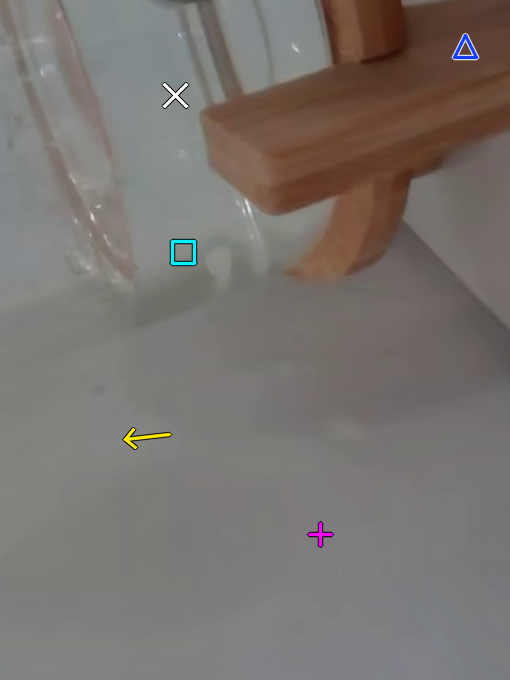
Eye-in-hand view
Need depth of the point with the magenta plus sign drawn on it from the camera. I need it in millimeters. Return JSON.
{"answer_mm": 342}
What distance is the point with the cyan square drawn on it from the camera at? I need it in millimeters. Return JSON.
{"answer_mm": 242}
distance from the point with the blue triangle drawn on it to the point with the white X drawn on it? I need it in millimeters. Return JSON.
{"answer_mm": 67}
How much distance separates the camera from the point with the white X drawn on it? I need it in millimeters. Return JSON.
{"answer_mm": 219}
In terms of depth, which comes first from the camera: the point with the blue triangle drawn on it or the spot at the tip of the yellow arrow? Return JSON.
{"answer": "point with the blue triangle drawn on it"}
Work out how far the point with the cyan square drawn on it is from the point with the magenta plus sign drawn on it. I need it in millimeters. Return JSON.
{"answer_mm": 141}
